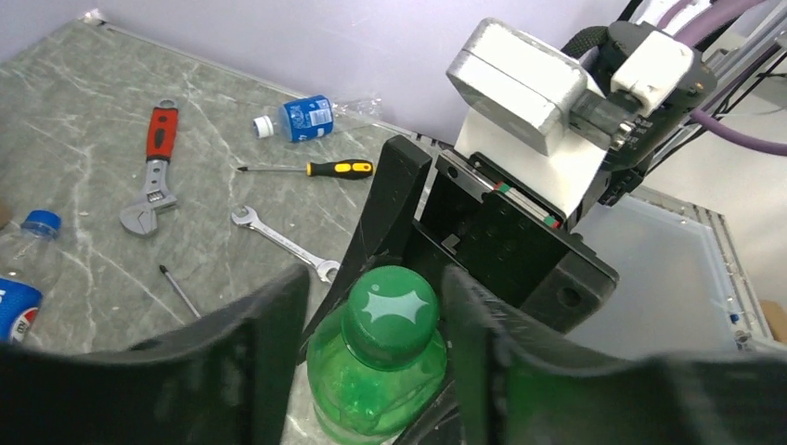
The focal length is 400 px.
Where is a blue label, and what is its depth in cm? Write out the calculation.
Location: (307, 111)
Opposite edges: (289, 123), (331, 112)
Apparent size = √((331 - 289)² + (123 - 112)²) = 43 px
Physical size ≈ 6.7 cm
Depth = focal length × physical size / apparent size = 400 × 6.7 / 43 = 62.3 cm
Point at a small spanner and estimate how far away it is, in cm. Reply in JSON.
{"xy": [154, 199], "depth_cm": 51.0}
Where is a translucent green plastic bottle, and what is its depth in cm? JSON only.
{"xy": [375, 356], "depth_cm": 12.6}
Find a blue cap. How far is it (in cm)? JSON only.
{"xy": [42, 217], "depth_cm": 43.7}
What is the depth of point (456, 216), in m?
0.201
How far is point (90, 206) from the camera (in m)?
0.495
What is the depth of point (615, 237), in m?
0.718
